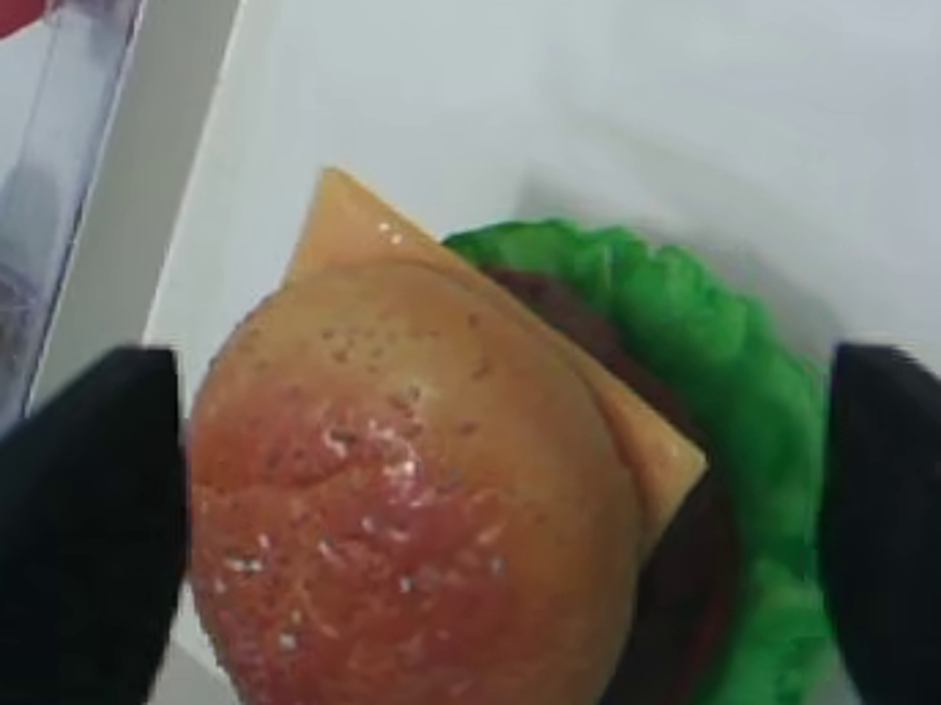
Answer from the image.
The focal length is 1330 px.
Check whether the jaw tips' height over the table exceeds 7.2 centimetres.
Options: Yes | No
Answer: Yes
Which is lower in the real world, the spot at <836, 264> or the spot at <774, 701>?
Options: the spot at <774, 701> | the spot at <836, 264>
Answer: the spot at <836, 264>
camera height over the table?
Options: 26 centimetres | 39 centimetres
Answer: 26 centimetres
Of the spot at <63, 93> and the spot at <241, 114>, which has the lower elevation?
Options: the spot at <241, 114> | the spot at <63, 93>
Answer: the spot at <241, 114>
